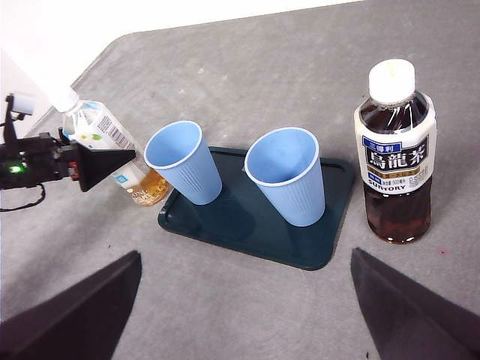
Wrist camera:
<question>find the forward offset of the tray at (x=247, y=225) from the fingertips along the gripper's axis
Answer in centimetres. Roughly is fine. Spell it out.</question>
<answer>Twenty-nine centimetres</answer>
